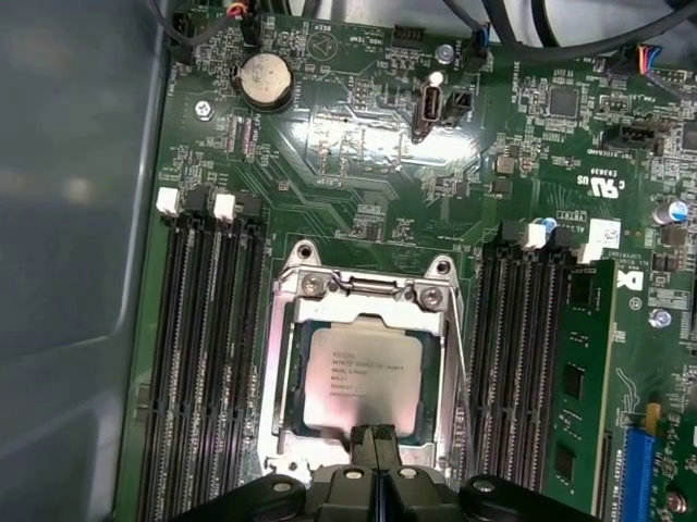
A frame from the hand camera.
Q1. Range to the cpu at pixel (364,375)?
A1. About 16.4 cm.

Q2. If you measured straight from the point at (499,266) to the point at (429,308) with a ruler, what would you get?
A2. About 3.3 cm.

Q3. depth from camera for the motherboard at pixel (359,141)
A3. About 17.6 cm.

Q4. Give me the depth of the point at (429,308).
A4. About 16.8 cm.

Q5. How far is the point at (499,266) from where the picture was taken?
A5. About 17.1 cm.

